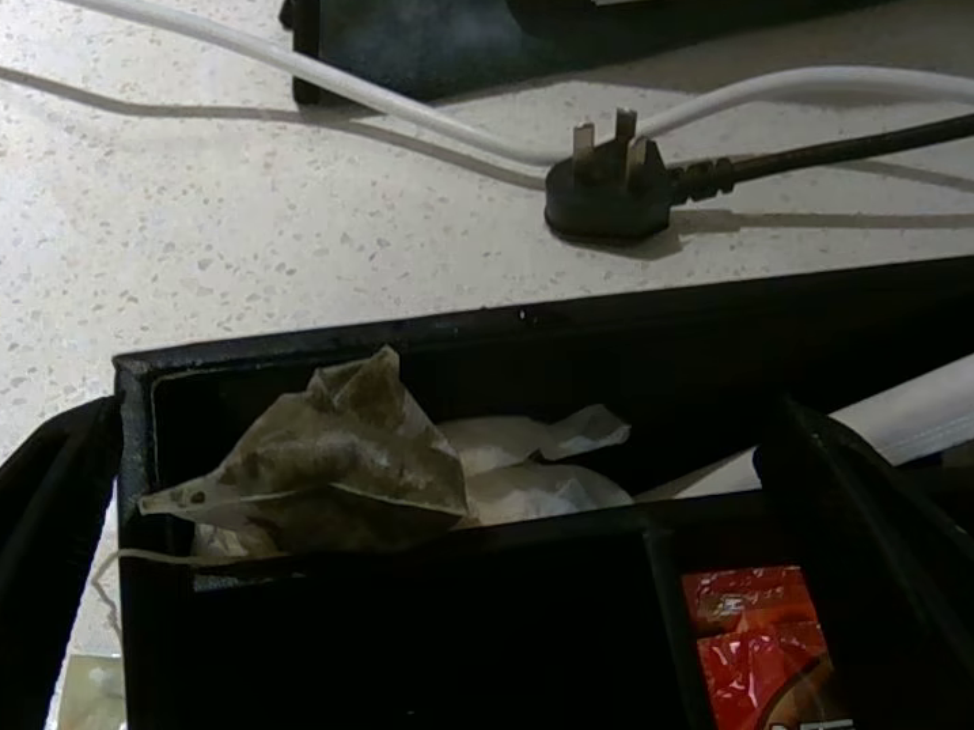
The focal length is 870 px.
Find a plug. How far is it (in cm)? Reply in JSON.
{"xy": [609, 184], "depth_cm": 26.4}
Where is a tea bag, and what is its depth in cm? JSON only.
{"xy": [337, 476], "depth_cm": 12.2}
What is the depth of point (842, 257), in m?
0.28
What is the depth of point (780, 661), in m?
0.15
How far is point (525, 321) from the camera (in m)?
0.15
